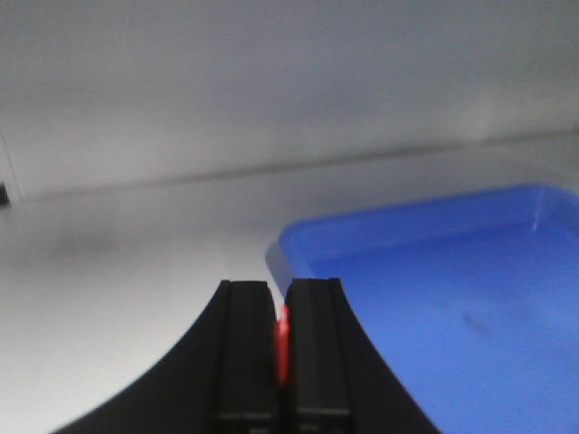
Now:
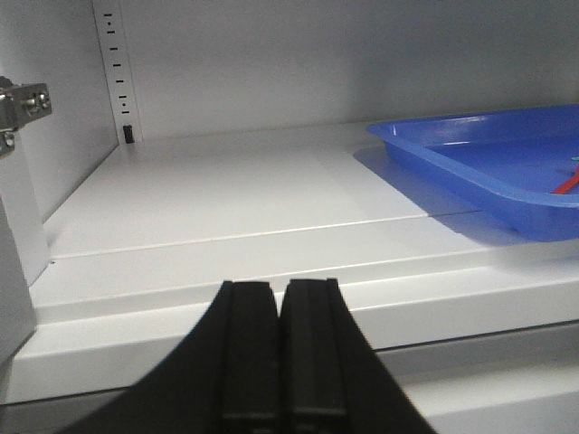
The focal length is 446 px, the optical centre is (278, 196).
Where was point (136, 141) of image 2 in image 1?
[11, 201]
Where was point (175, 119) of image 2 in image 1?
[57, 175]
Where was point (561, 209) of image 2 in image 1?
out of view
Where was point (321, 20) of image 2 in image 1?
[231, 68]
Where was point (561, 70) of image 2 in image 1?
[469, 119]
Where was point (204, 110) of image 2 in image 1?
[93, 164]
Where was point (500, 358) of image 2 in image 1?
out of view
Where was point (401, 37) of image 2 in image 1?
[317, 87]
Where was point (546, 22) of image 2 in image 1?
[460, 74]
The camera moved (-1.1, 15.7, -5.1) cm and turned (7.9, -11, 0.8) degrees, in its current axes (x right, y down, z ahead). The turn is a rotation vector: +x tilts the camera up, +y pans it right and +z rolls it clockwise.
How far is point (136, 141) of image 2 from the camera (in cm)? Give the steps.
In image 1: (11, 201)
Lens distortion: small
With the camera's turn undone = (11, 201) rotated by (-7.9, 11, -0.8) degrees = (115, 263)
Parallax in y = 263 - 141 = 122 px
Pixels from centre = 263 - 196 = 67 px
Depth = (focal length × move down - pixels from centre × move ahead) / parallax = (446 × 15.7 - 67 × (-5.1)) / 122 = (7002.2 - (-341.7)) / 122 = 7343.9 / 122 = 60.2 cm
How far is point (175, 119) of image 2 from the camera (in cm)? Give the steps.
In image 1: (57, 175)
Lens distortion: small
With the camera's turn undone = (57, 175) rotated by (-7.9, 11, -0.8) degrees = (155, 238)
Parallax in y = 238 - 119 = 119 px
Pixels from centre = 238 - 196 = 42 px
Depth = (focal length × move down - pixels from centre × move ahead) / parallax = (446 × 15.7 - 42 × (-5.1)) / 119 = (7002.2 - (-214.2)) / 119 = 7216.4 / 119 = 60.6 cm
